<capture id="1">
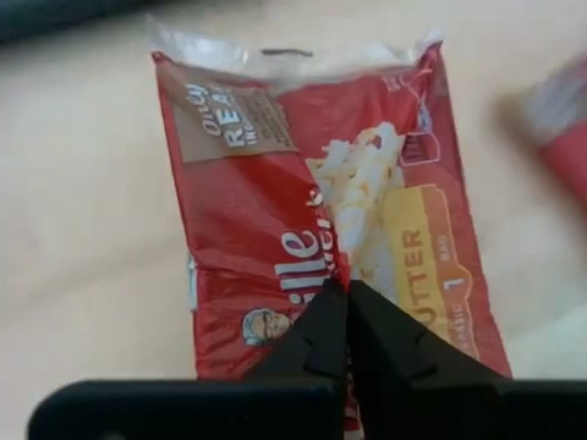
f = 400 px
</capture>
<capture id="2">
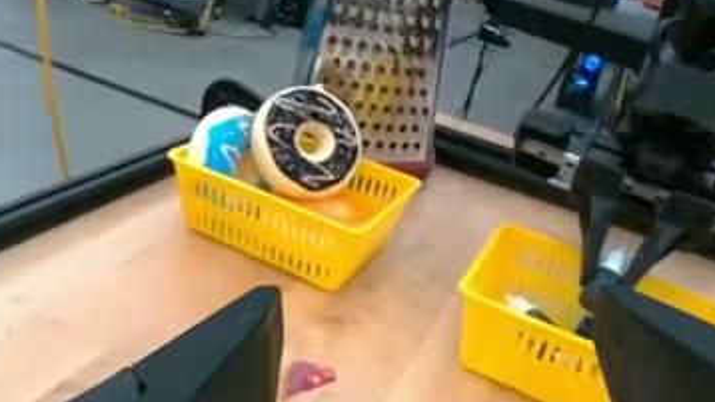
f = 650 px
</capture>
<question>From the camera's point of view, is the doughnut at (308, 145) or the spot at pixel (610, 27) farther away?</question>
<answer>spot at pixel (610, 27)</answer>
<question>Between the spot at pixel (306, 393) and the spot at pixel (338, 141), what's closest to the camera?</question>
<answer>spot at pixel (306, 393)</answer>
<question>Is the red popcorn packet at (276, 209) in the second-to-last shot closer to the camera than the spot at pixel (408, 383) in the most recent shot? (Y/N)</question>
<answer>Y.</answer>
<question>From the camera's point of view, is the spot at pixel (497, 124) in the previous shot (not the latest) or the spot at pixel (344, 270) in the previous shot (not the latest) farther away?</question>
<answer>spot at pixel (497, 124) in the previous shot (not the latest)</answer>
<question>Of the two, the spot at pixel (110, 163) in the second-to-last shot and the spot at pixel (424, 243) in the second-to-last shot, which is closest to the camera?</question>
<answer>spot at pixel (424, 243) in the second-to-last shot</answer>
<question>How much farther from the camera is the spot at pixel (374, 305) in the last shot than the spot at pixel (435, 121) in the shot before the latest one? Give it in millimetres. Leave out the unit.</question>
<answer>304</answer>
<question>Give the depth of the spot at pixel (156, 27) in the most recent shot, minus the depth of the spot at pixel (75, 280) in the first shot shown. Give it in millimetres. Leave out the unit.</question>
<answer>3980</answer>
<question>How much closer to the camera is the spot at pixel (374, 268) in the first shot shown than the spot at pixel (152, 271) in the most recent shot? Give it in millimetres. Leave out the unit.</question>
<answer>302</answer>
